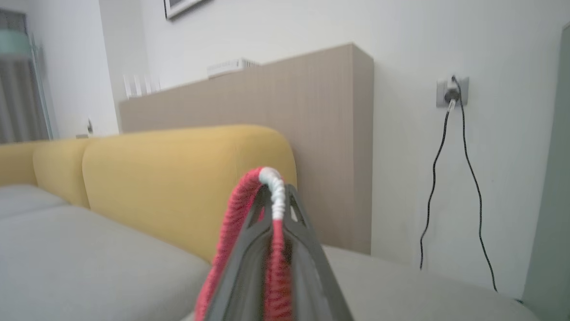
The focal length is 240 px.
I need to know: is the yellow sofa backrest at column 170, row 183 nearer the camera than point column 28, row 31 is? Yes.
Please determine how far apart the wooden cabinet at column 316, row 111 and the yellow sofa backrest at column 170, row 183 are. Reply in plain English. About 514 mm apart.
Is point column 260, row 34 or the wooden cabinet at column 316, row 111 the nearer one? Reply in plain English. Going with the wooden cabinet at column 316, row 111.
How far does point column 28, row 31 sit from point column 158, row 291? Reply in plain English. 3568 mm
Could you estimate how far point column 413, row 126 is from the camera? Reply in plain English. 844 mm from the camera.
